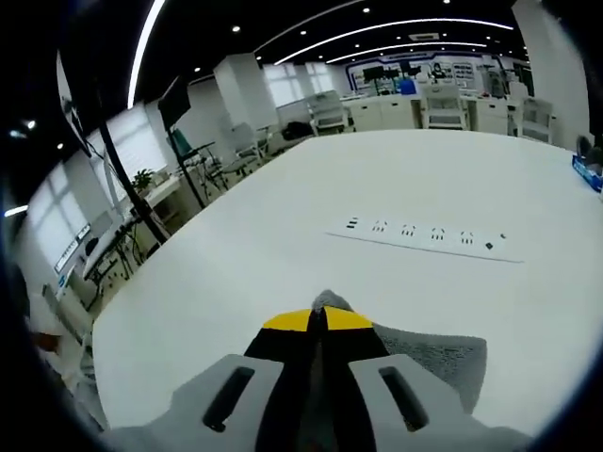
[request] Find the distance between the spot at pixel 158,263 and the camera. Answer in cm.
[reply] Maybe 38.5 cm.
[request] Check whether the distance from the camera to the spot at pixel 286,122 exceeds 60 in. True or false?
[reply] True.
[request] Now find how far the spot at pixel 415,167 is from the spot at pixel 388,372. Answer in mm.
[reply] Estimated: 430 mm.
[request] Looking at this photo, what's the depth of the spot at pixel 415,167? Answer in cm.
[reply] That's 39.0 cm.
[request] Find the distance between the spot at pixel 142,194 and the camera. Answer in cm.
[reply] Roughly 200.6 cm from the viewpoint.
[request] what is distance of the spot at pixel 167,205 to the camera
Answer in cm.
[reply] Close to 297.8 cm.
